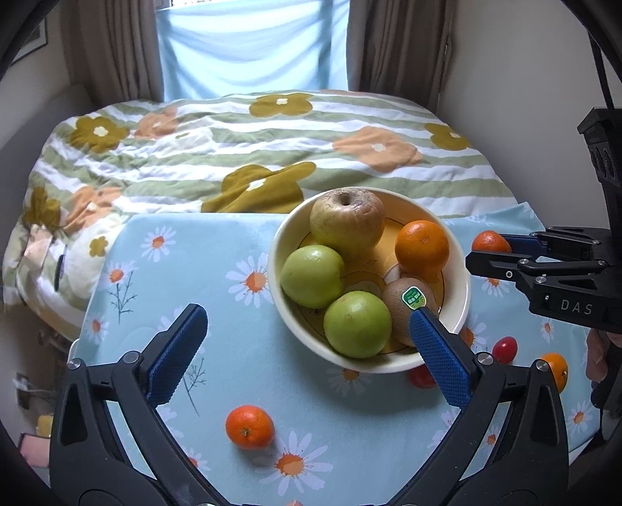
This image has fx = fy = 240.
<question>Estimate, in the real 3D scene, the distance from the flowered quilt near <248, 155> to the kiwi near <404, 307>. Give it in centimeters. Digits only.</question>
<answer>64.8</answer>
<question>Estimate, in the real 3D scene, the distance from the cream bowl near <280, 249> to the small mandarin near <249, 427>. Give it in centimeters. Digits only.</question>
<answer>15.9</answer>
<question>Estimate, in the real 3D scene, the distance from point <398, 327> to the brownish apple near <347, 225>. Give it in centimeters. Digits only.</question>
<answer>9.5</answer>
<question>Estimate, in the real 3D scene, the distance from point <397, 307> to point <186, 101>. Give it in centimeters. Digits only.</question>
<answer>120.9</answer>
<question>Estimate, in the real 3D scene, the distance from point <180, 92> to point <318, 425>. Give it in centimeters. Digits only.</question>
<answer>164.6</answer>
